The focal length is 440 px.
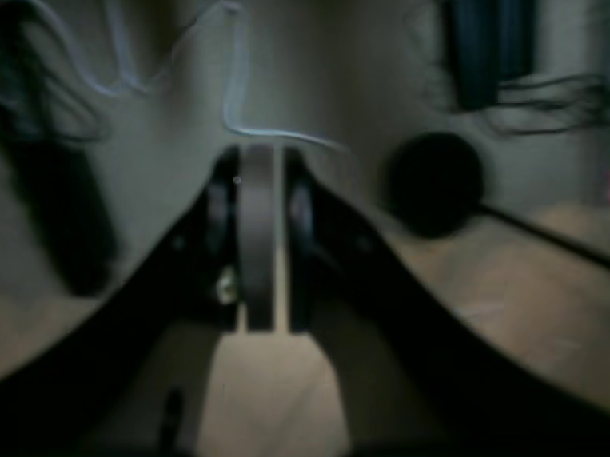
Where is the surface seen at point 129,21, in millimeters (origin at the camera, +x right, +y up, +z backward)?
(-233, 275, -557)

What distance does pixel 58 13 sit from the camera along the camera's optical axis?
0.534m

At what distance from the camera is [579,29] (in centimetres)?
70.4

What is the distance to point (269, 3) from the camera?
1.933ft

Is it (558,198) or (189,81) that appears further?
(558,198)

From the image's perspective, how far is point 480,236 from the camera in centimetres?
80.5

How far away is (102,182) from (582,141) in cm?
78.5

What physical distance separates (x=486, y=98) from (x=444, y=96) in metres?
0.072

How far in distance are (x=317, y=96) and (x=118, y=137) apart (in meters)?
0.295

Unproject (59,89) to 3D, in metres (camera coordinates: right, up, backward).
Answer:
(-0.332, 0.189, -0.563)

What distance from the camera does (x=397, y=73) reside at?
66.4 cm

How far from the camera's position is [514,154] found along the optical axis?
75.3 centimetres

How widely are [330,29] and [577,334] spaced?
78.7cm

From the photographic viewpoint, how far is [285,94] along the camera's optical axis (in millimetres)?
636

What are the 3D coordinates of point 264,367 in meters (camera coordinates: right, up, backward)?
(-0.069, -0.231, -0.733)

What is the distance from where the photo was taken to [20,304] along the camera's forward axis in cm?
64.9

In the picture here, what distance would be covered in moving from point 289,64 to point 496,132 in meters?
0.362

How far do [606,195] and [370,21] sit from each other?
0.541 metres

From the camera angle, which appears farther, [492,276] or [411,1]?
[492,276]

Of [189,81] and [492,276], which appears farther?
[492,276]

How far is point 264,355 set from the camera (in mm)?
723
